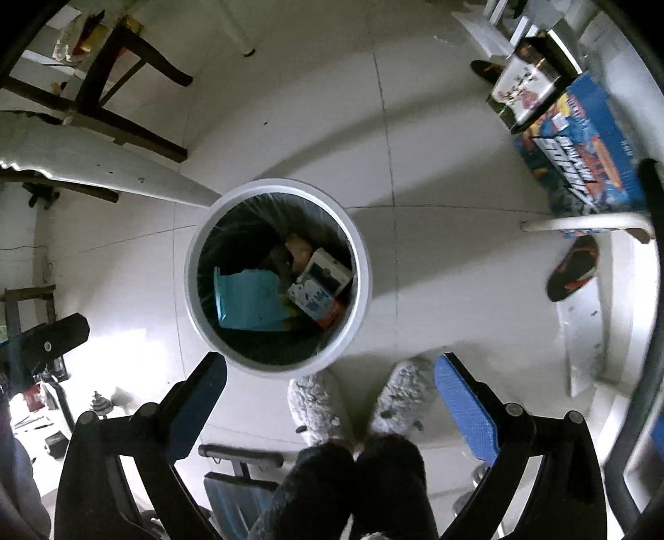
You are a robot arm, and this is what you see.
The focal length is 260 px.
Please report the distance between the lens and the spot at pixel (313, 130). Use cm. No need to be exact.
Roughly 55 cm.
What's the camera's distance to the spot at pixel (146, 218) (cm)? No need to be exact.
Roughly 65 cm.
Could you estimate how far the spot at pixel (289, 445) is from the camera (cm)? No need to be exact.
Roughly 59 cm.
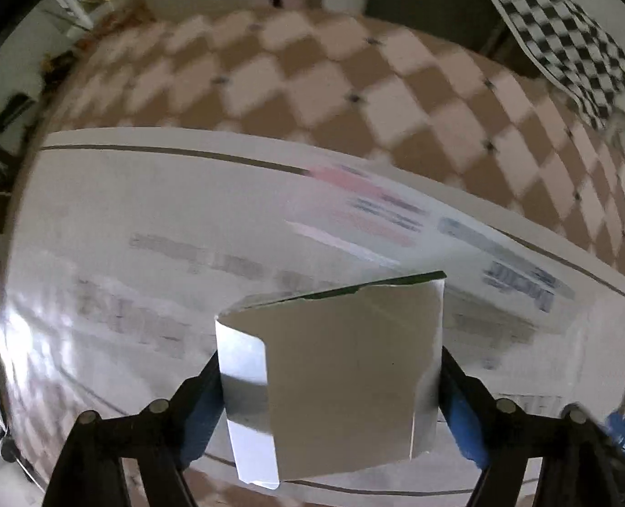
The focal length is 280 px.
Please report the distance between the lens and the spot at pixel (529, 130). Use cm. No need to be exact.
Roughly 19 cm.
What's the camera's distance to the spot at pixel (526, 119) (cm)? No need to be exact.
Roughly 20 cm.
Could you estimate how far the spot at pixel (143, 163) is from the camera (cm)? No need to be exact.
Roughly 19 cm.
